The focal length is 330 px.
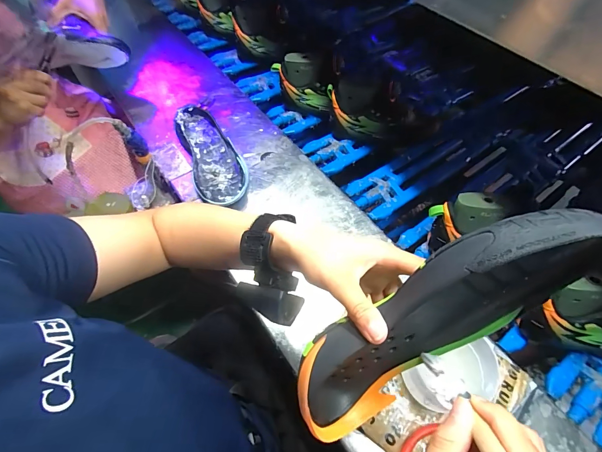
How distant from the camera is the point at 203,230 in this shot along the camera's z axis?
13.22 inches

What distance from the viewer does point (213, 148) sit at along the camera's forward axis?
62.7 cm

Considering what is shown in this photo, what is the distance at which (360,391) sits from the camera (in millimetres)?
284

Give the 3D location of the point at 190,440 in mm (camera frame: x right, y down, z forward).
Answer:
(-77, 151, 240)

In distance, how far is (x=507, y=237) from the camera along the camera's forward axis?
0.594ft

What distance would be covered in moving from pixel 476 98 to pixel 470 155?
0.346 metres

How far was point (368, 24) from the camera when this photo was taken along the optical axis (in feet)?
3.324

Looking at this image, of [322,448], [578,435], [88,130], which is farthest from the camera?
[88,130]

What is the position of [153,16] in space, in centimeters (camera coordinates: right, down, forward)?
(-54.4, -77.5, 120.1)

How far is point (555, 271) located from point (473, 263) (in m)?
0.076

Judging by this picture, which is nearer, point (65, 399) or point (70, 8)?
point (65, 399)

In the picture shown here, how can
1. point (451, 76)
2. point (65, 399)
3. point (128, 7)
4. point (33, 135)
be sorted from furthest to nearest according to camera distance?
point (128, 7) → point (451, 76) → point (33, 135) → point (65, 399)

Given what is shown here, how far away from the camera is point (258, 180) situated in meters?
0.611

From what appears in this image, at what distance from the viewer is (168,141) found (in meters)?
0.657

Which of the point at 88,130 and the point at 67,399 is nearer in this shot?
the point at 67,399

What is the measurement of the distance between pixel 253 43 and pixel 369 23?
42.6 centimetres

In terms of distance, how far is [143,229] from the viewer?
354mm

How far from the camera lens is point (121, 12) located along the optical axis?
120.4 centimetres

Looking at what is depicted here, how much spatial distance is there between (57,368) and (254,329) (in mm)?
366

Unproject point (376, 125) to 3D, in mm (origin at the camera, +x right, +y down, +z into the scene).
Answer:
(158, -211, 668)

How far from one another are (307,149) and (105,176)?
0.526 meters

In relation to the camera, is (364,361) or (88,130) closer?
(364,361)

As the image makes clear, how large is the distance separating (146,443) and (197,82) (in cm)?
73.6
